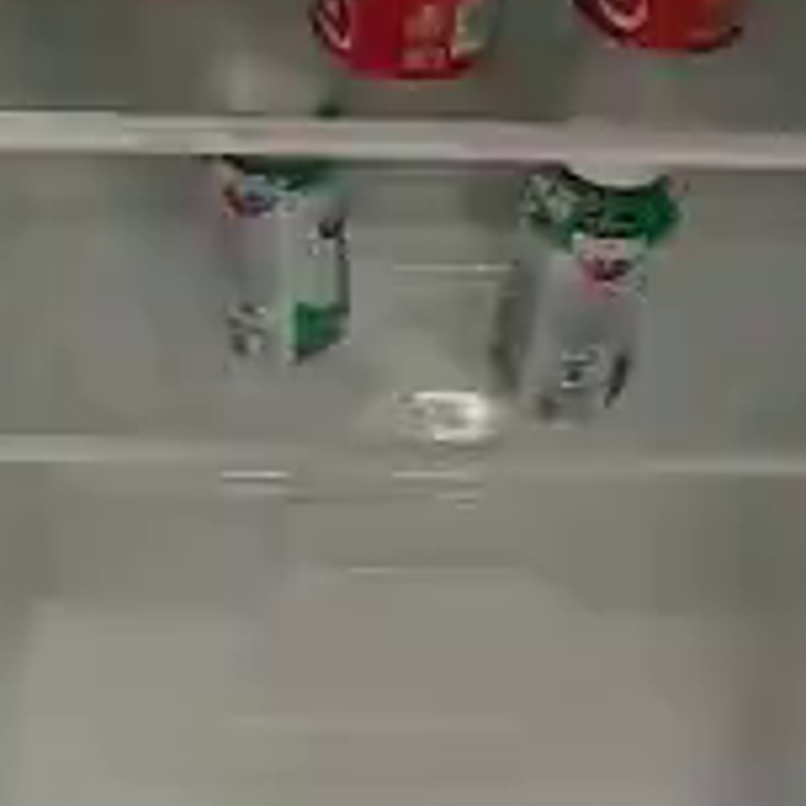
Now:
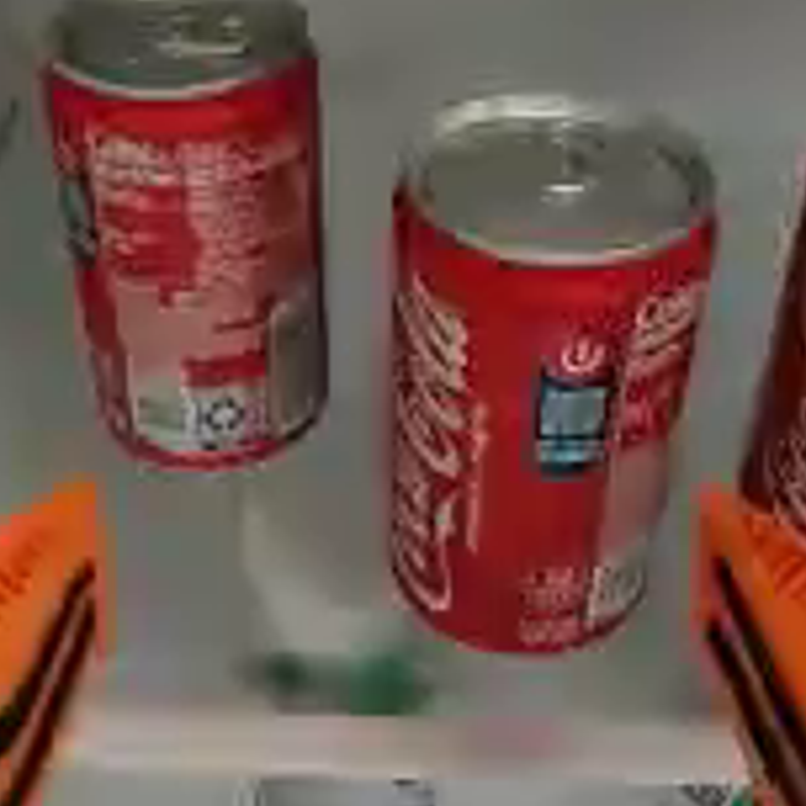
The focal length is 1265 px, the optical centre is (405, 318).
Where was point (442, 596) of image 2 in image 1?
[347, 35]
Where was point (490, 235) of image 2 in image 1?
out of view
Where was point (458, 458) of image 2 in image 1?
out of view
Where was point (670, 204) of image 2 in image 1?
out of view
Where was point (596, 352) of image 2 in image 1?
out of view
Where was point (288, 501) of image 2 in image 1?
out of view
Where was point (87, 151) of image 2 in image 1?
out of view
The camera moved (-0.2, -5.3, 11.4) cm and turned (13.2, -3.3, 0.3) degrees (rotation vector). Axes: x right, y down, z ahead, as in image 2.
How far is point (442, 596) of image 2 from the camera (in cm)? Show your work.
In image 1: (347, 35)
Lens distortion: small
Without the rotation = (347, 35) rotated by (-13.2, 3.3, -0.3) degrees = (420, 331)
Parallax in y = 331 - 596 = -265 px
Pixels from centre = 331 - 318 = 13 px
Depth = (focal length * move down - pixels from centre * move ahead) / parallax = (1265 * (-5.3) - 13 * 11.4) / (-265) = (-6704.5 - 148.2) / (-265) = -6852.7 / (-265) = 25.9 cm
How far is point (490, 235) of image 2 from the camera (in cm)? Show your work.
In image 1: out of view, so can't triangulate
Estimated depth ~ 20.9 cm
